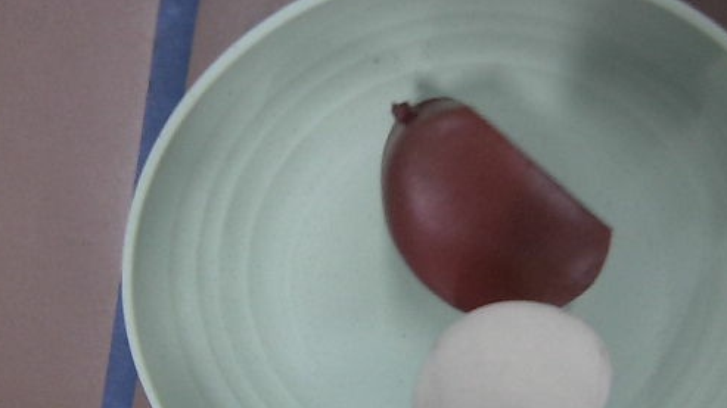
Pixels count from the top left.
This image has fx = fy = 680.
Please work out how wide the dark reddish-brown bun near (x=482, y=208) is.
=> 1.6 inches
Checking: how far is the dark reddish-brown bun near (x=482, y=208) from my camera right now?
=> 6.4 inches
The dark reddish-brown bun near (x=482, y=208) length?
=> 2.4 inches
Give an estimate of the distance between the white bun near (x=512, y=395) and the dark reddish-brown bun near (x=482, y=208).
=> 1.7 inches
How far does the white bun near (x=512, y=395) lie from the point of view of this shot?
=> 6.1 inches
